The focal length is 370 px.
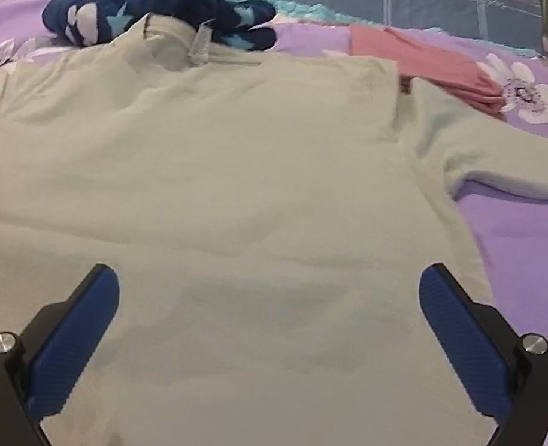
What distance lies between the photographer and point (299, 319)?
18.7 centimetres

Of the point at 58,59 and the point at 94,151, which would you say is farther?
the point at 58,59

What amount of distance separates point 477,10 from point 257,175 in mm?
1005

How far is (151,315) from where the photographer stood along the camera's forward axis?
177 millimetres

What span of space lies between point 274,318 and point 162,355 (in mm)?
59

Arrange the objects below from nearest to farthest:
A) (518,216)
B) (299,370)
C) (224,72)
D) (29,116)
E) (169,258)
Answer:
1. (299,370)
2. (169,258)
3. (518,216)
4. (29,116)
5. (224,72)

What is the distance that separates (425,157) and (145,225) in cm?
22.1

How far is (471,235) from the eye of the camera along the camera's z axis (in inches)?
8.66

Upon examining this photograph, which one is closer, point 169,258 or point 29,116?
point 169,258

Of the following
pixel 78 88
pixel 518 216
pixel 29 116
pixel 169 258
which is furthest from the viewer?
pixel 78 88

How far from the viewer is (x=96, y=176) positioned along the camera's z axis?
240 millimetres

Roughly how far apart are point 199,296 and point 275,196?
90 mm

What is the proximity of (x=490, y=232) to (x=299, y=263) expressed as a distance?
0.464 ft

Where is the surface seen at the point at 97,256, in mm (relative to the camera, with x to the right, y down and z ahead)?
(-100, 22, 194)

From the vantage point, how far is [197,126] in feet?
0.96

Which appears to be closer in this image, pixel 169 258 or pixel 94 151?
pixel 169 258

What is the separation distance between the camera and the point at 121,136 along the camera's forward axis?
0.27 meters

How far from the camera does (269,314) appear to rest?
18.7cm

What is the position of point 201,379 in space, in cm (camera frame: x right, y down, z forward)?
(-3.3, 7.4, 15.9)

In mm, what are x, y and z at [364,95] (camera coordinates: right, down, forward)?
(89, -123, 336)

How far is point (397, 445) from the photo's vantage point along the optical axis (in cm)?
14.4

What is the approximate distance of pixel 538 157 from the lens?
30.0 centimetres

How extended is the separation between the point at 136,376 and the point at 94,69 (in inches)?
12.36
